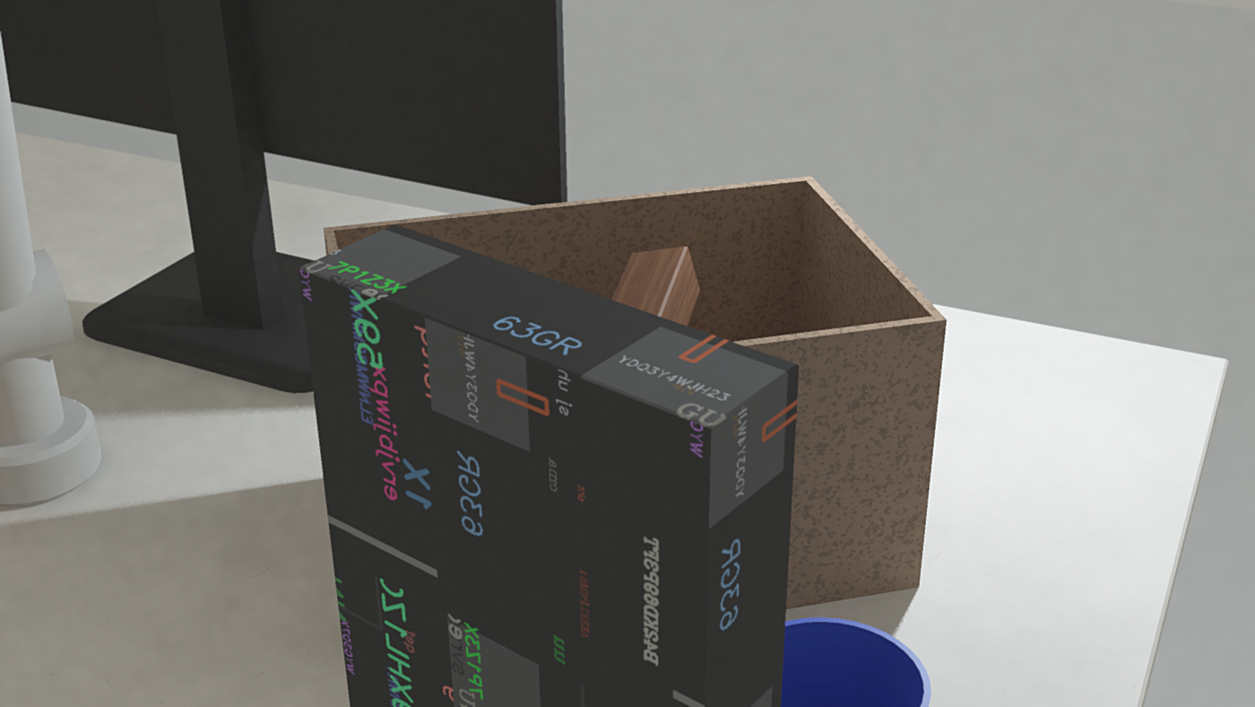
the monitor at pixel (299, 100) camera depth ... 1068 mm
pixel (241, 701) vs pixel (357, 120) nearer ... pixel (241, 701)
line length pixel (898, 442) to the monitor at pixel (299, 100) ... 487 mm
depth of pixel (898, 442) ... 835 mm
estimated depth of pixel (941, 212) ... 3471 mm
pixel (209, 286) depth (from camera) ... 1149 mm
